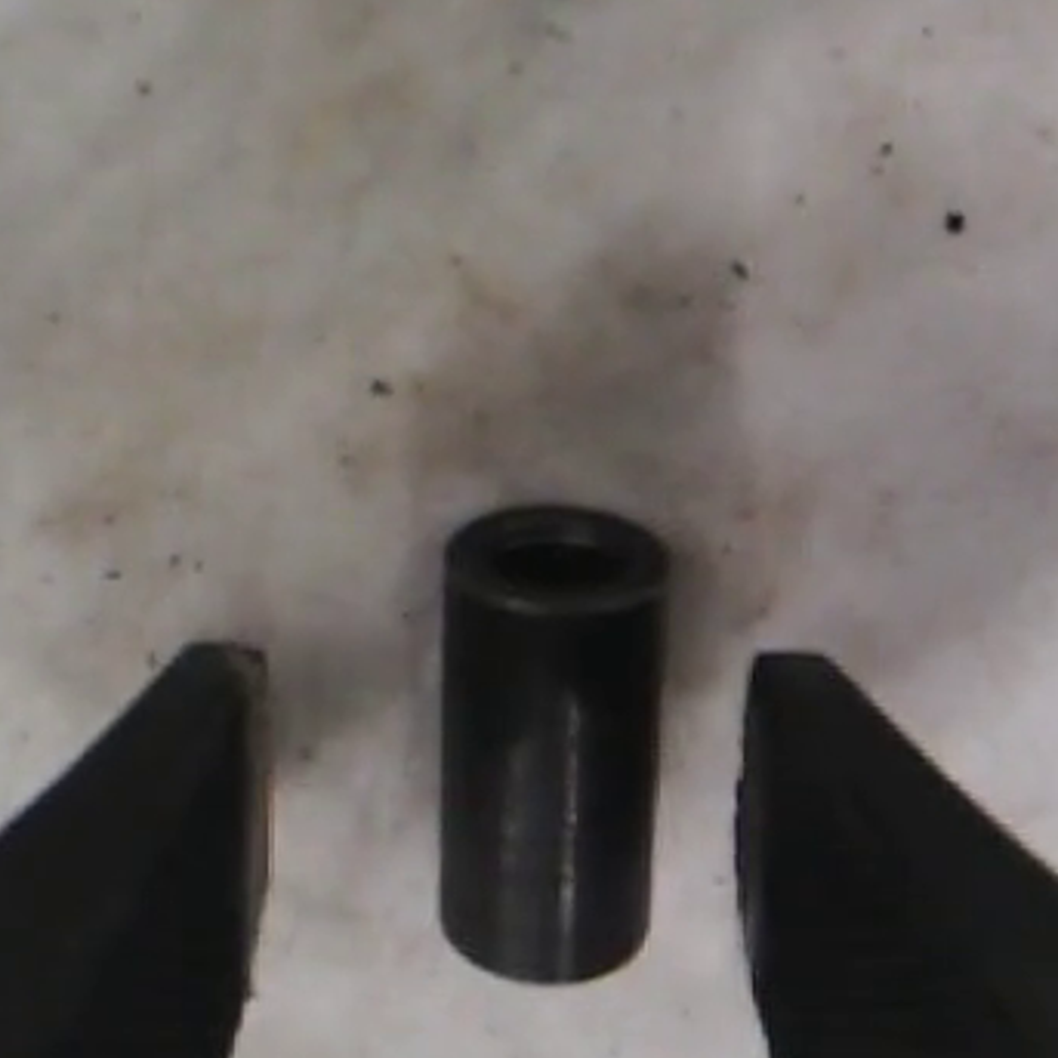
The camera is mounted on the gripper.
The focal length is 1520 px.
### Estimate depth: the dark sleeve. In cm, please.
11.5 cm

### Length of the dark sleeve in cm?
3.8 cm

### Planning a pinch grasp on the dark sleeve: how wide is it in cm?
1.7 cm

